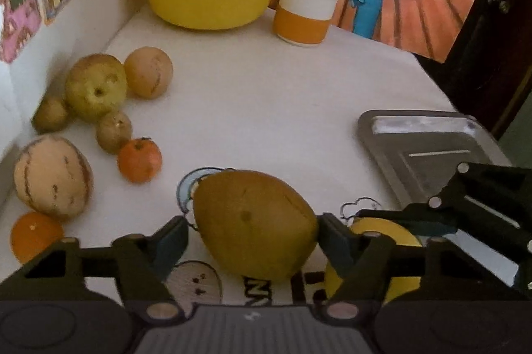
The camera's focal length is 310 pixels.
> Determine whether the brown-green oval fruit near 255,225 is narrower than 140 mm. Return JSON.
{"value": true}
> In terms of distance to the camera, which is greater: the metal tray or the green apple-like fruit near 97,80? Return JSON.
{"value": "metal tray"}
